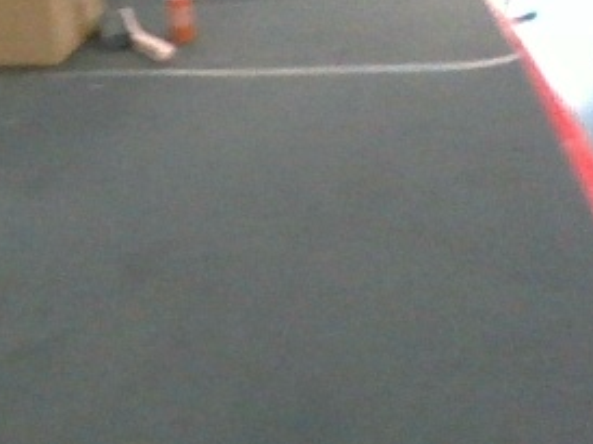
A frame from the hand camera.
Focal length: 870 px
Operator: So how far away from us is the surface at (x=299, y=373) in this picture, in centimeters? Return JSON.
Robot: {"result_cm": 70.0}
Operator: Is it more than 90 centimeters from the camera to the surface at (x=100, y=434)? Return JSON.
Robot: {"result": false}
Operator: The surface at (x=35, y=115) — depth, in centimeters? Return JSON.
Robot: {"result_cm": 126.1}
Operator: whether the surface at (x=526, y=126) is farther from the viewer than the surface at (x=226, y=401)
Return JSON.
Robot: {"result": true}
